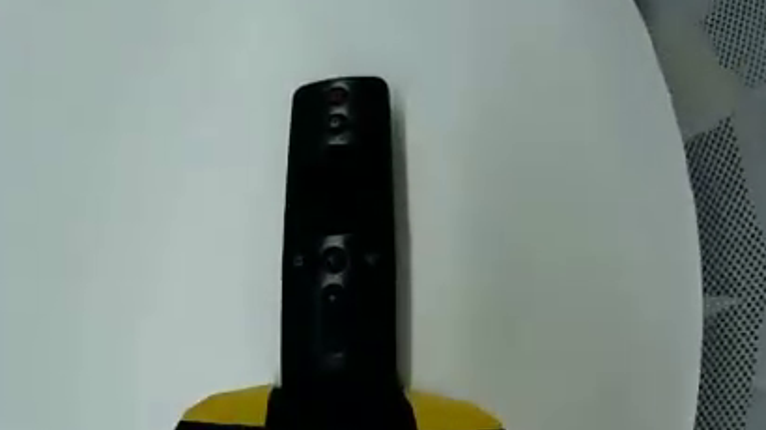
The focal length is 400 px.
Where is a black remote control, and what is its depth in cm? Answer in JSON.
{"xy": [337, 399], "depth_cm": 10.4}
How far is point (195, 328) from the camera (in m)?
0.13
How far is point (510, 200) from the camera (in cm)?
14.1
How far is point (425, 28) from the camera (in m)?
0.17
